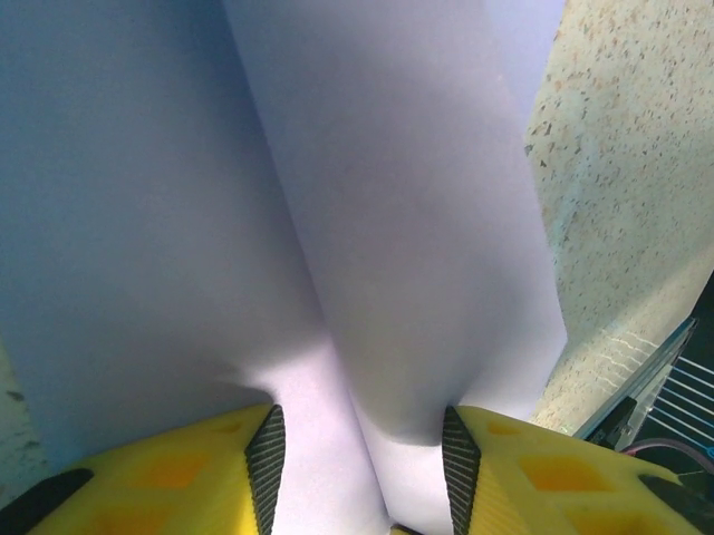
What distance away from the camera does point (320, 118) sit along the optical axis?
6.3 cm

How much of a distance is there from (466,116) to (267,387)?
0.209ft

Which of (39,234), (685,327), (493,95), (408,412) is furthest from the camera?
(685,327)

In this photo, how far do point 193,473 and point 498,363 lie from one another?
64mm

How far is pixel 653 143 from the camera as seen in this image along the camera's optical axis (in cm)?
18.1

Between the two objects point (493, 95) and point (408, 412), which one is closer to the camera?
point (493, 95)

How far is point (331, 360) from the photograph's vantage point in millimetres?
99

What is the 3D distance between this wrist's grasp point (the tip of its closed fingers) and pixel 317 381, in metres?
0.014

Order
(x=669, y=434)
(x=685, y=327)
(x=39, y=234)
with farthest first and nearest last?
1. (x=669, y=434)
2. (x=685, y=327)
3. (x=39, y=234)

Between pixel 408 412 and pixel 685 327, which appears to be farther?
pixel 685 327

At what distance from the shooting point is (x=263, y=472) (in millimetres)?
79

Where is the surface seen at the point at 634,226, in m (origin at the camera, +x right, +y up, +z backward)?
(0.137, 0.020, -0.213)

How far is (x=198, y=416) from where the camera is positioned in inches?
3.12

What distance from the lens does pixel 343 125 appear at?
0.064 metres

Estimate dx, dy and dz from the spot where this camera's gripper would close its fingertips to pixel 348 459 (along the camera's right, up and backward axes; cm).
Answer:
(-0.4, -2.0, -2.9)

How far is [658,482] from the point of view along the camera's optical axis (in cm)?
6.0

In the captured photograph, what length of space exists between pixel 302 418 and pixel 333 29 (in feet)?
0.262

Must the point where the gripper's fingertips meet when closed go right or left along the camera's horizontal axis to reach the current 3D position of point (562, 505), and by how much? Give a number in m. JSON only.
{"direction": "right", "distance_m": 0.025}

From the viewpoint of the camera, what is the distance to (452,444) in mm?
86

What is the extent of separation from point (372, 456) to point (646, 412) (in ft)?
2.192

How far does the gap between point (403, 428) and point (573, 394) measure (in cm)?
22.3

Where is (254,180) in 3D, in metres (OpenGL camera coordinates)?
(-0.016, 0.014, -0.067)

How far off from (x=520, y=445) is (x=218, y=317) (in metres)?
0.054

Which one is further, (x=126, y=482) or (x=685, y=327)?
(x=685, y=327)

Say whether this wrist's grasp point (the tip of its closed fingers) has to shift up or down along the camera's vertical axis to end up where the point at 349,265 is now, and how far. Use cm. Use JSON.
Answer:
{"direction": "up", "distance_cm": 3.4}

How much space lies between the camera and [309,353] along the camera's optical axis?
93mm

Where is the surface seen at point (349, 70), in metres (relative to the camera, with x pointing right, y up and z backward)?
(-0.001, 0.028, -0.061)
